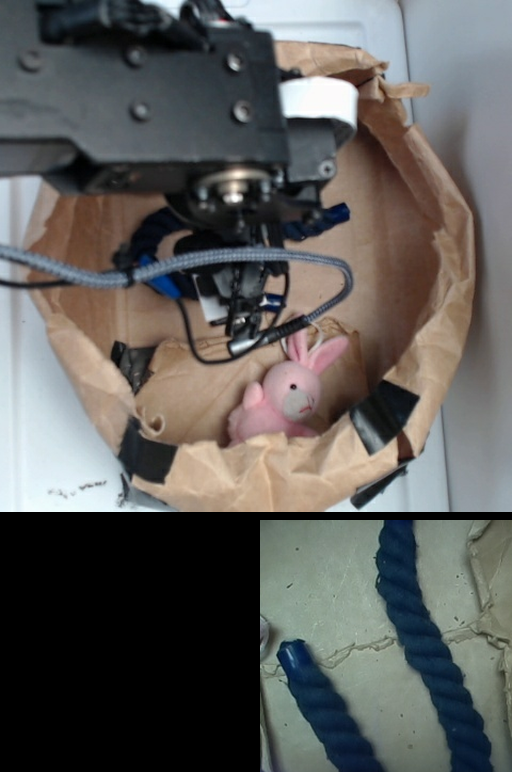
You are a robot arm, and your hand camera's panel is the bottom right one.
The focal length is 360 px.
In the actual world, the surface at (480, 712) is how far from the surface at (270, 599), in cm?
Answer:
10.3 cm
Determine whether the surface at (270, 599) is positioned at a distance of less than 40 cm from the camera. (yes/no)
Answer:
yes
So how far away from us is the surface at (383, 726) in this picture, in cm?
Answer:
15.6 cm
